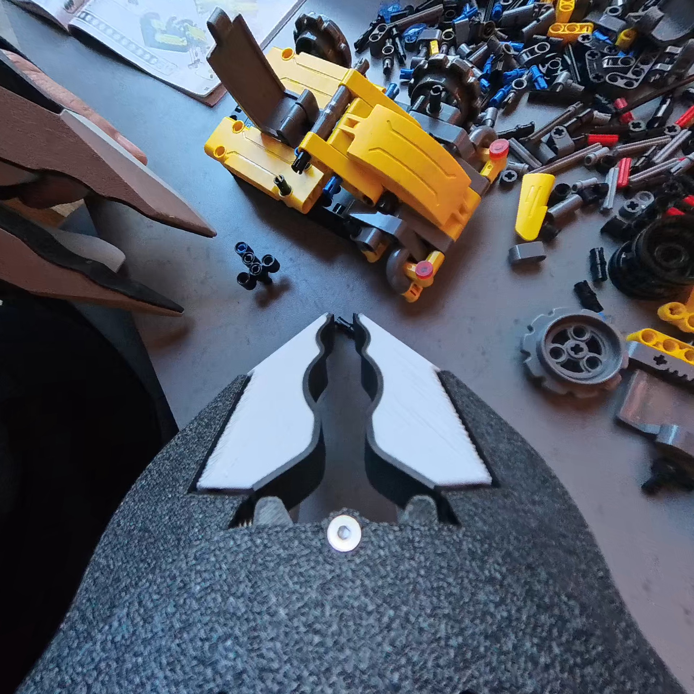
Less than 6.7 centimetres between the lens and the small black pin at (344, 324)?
no
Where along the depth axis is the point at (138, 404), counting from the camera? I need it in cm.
approximately 25.4 centimetres
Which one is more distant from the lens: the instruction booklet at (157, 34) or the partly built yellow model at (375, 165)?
the instruction booklet
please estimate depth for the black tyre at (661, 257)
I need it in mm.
approximately 127 millimetres
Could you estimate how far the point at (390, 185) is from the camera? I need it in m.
approximately 0.124 metres
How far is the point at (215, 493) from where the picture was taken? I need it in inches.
approximately 2.5 inches
